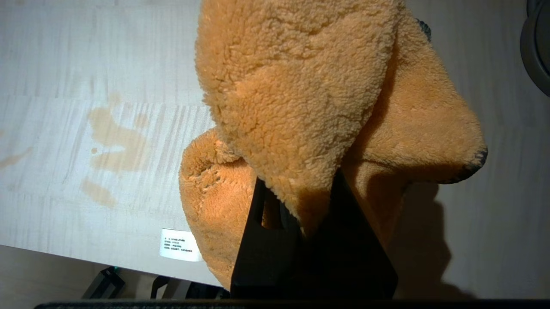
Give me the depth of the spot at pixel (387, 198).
Approx. 120 mm
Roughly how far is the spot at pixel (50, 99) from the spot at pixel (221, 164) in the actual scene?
Approx. 388 mm
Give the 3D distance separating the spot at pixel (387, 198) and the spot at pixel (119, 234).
Approx. 331 mm
